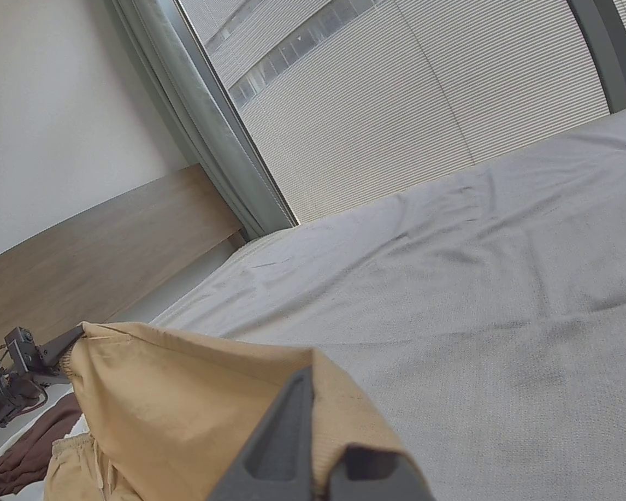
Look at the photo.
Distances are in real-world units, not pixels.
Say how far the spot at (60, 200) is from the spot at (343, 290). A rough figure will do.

Estimated: 113 centimetres.

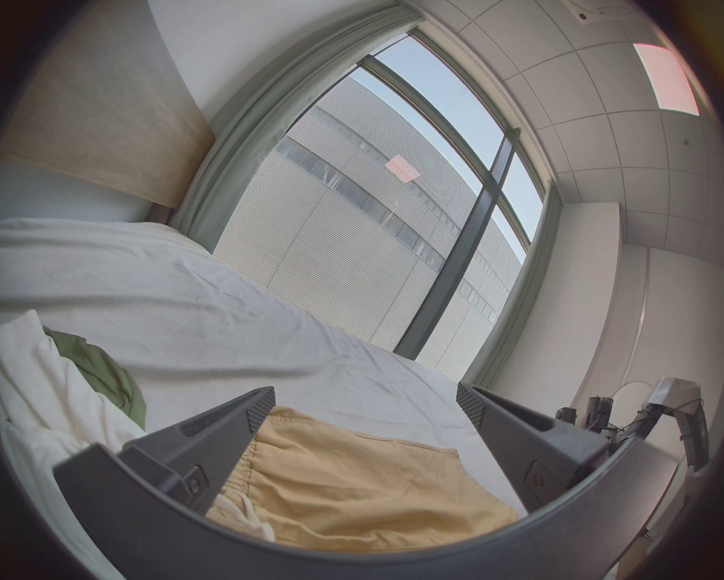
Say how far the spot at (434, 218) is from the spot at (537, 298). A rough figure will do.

Estimated: 149 centimetres.

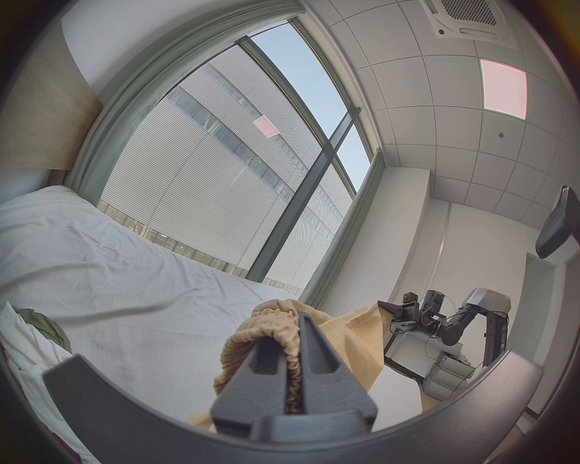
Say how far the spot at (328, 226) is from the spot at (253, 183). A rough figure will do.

Estimated: 112 centimetres.

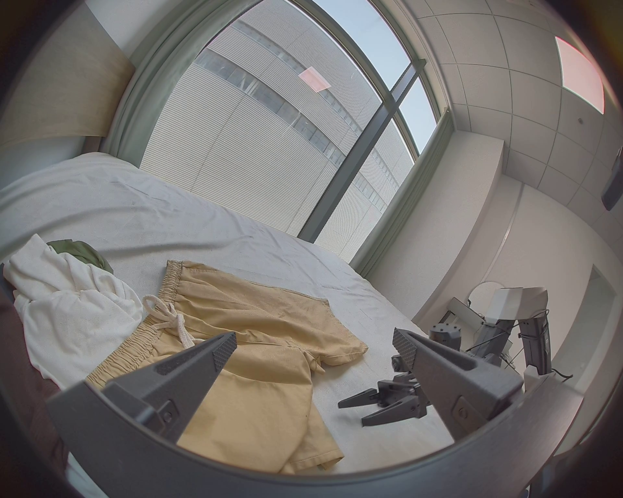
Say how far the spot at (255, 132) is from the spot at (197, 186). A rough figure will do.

Estimated: 54 centimetres.

